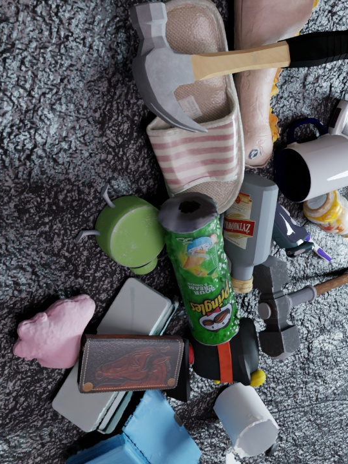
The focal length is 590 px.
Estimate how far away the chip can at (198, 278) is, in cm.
75.3
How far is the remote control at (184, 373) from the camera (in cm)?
83.3
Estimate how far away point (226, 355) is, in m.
0.81
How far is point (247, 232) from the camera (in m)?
0.78
